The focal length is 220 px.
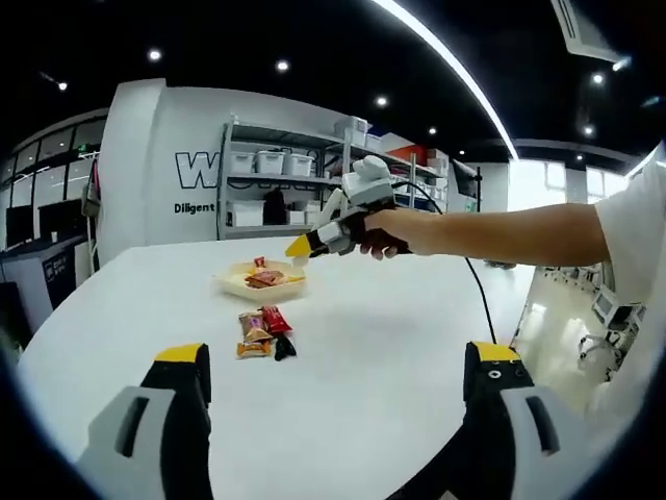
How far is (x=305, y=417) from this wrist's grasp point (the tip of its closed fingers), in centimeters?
11.8

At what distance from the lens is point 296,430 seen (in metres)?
0.15

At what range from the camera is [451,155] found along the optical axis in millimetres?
4650

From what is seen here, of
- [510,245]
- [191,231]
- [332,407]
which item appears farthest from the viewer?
[191,231]

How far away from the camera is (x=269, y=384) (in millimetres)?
202

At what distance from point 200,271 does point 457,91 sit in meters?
3.81

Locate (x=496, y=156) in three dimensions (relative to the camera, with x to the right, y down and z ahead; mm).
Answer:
(3775, -2219, 3863)

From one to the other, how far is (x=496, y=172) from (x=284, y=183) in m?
4.69

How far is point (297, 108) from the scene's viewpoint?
9.097 ft

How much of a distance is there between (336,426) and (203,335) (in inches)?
9.22

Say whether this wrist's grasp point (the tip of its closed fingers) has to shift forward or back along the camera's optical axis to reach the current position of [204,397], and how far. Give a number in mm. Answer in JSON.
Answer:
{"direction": "back", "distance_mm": 60}

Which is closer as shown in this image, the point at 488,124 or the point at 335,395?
the point at 335,395

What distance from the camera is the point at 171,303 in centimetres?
34.0

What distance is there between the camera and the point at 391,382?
21.5cm

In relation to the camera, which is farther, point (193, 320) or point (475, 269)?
point (475, 269)

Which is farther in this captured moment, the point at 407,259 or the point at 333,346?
the point at 407,259

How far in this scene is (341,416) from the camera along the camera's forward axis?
0.17 metres

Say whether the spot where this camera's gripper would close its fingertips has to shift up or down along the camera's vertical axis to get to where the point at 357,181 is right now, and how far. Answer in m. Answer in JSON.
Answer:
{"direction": "up", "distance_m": 0.154}

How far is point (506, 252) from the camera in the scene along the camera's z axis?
23.0 centimetres

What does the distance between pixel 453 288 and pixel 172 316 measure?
2.153 feet

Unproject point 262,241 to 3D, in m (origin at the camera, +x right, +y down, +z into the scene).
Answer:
(-0.397, -0.048, 1.116)

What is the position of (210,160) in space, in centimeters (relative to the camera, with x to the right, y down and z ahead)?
(-158.1, -111.0, 224.3)

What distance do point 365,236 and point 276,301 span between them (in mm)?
223

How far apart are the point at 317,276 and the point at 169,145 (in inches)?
106.15

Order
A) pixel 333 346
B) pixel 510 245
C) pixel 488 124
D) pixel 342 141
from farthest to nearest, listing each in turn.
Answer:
pixel 488 124, pixel 342 141, pixel 333 346, pixel 510 245

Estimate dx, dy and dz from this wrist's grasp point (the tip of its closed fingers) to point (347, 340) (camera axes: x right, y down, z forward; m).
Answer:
(0.016, 0.082, 0.182)

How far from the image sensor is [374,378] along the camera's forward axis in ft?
0.73
